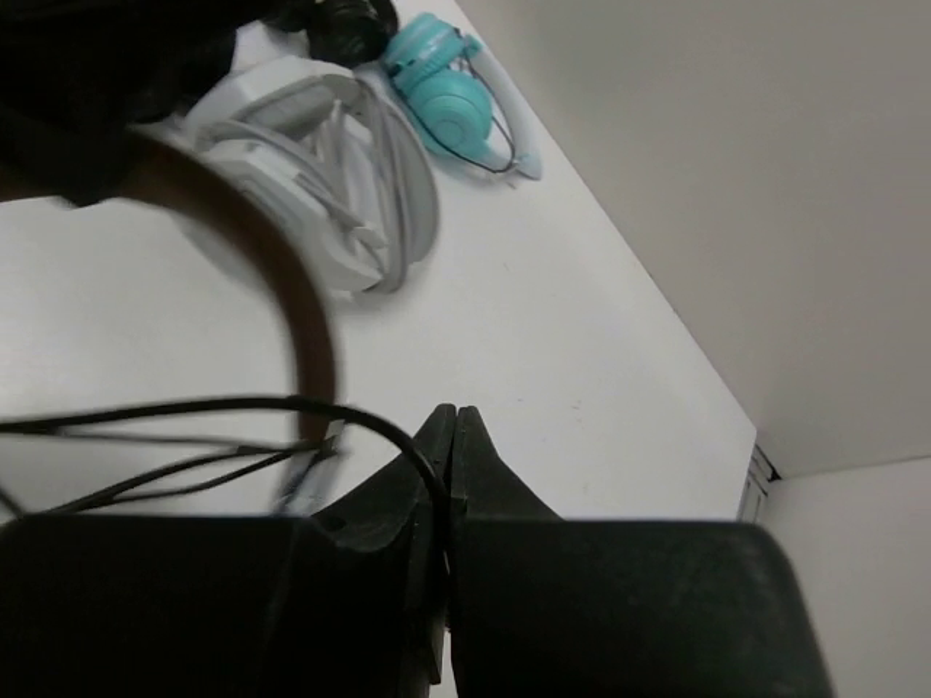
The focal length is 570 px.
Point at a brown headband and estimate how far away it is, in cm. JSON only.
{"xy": [166, 178], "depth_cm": 16.7}
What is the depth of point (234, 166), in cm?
36.0
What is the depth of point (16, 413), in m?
0.32
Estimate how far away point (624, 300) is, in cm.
75.5
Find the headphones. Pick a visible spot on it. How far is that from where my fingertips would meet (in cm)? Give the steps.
Where the fingertips would meet: pixel (455, 418), depth ≈ 14.9 cm
Headphones: pixel (293, 122), depth ≈ 40.4 cm
Ahead = object depth − fingertip depth = 40.4 − 14.9 = 25.5 cm
Right of the fingertips ≈ -12.6 cm
Down from the fingertips ≈ -17.7 cm
Distance = √(ahead² + right² + down²) = √(25.5² + (-12.6)² + (-17.7)²) = 33.5 cm
